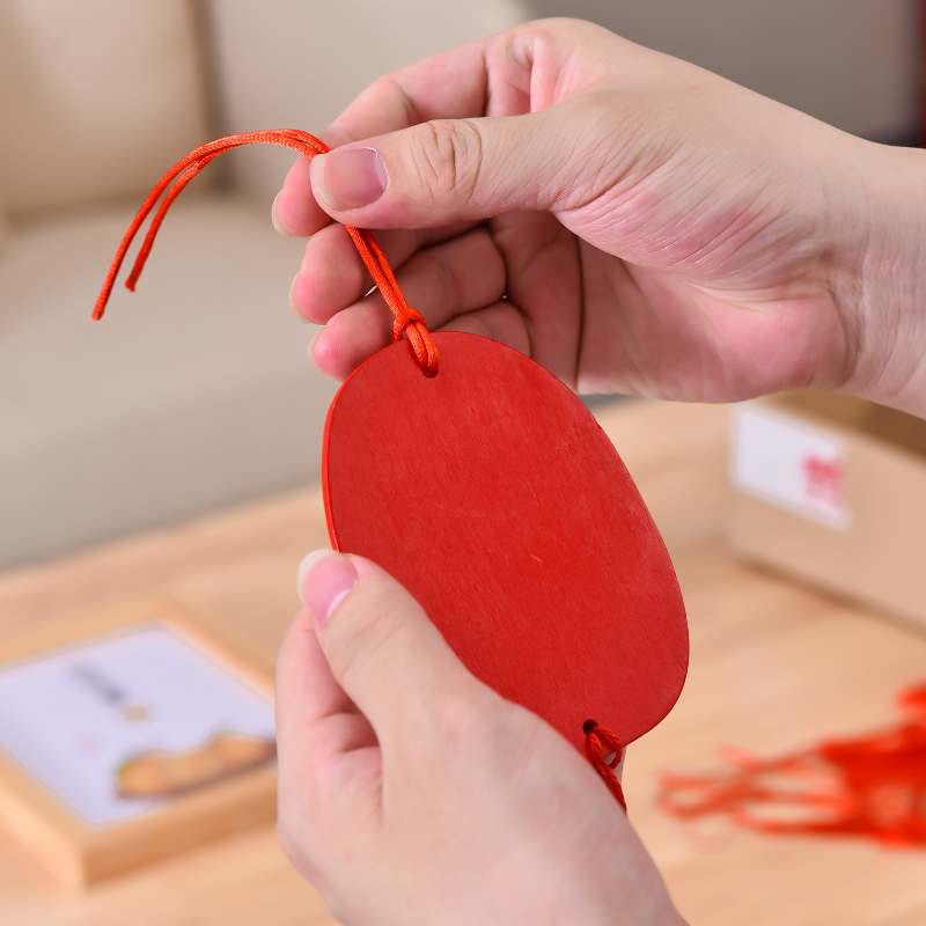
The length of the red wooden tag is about 0.087 m.
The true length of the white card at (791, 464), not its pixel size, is 0.055 m.
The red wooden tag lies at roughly 0.346 m from the camera.
